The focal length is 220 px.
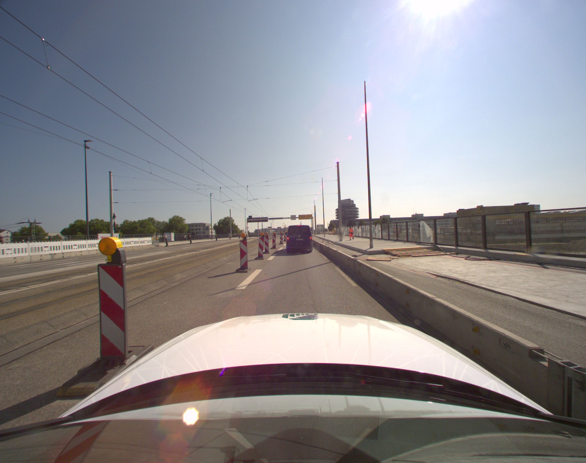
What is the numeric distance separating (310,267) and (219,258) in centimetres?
525

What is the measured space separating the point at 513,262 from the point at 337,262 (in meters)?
7.14

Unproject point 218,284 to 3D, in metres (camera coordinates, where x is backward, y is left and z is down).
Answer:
(-6.54, 2.36, 1.58)

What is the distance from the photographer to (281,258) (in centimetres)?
1237

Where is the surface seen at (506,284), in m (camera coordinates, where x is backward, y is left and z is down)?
(-6.18, -5.90, 1.51)

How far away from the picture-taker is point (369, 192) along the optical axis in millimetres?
15945

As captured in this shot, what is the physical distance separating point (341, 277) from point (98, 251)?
25.1 m

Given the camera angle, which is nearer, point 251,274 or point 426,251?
point 251,274

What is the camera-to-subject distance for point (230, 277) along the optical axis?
7.30 metres

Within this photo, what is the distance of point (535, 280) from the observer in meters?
6.41

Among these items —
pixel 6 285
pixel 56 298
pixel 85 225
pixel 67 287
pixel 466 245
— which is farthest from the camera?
pixel 85 225

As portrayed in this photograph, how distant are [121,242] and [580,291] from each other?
106ft

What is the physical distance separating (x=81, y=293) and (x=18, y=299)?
1106 millimetres

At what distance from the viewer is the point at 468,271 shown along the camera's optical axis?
7943 mm

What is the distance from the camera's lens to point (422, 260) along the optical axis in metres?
10.9

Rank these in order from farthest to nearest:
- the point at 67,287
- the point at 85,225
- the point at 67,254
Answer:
the point at 85,225
the point at 67,254
the point at 67,287

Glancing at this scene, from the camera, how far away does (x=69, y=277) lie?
7414 mm

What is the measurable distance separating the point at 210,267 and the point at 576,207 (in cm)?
1438

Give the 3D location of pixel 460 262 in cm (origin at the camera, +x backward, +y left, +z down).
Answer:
(-965, -720, 139)

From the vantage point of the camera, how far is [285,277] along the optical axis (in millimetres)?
7301

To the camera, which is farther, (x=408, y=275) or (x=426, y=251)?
(x=426, y=251)

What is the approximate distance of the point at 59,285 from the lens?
6078mm
